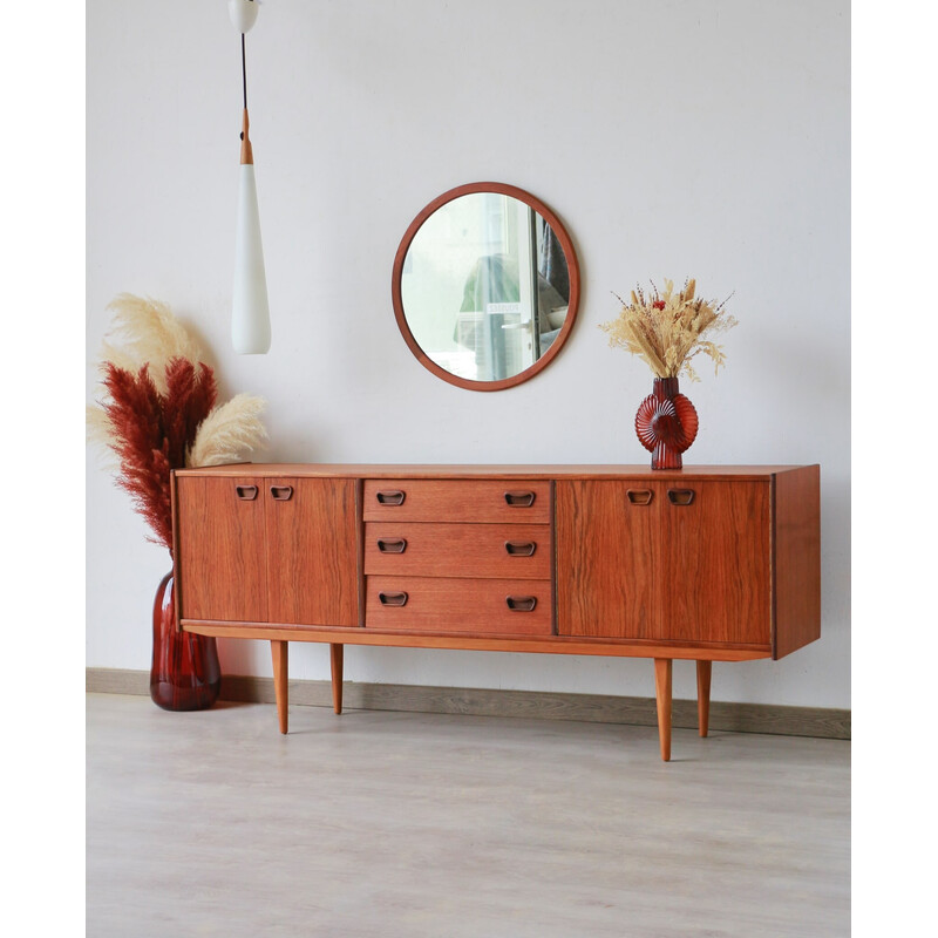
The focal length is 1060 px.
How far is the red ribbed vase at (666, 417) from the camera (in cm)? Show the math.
Edge pixels: (666, 378), (666, 469)
True size ~ 25.5 cm
Size in pixels = 469 - 378 = 91 px
Distance = focal length * true size / size in pixels = 1060 * 25.5 / 91 = 297.0 cm
